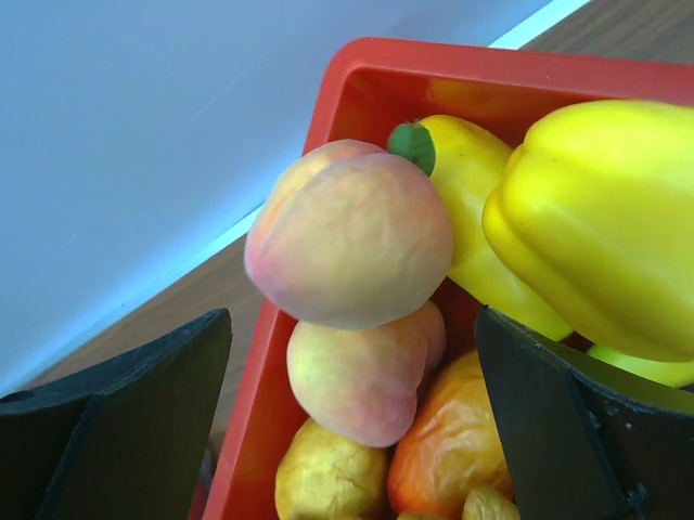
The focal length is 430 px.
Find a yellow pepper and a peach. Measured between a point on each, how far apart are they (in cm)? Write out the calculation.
Yellow pepper: at (589, 216), depth ≈ 12.1 cm
Peach: at (355, 379), depth ≈ 18.1 cm
Difference across the image ≈ 9.1 cm
Depth difference = 18.1 - 12.1 = 6.0 cm
Straight-line distance = √(difference across the image² + depth difference²) = √(9.1² + 6.0²) = 10.9 cm
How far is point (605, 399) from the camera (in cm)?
7.3
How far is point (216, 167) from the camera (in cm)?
28.0
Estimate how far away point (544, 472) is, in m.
0.096
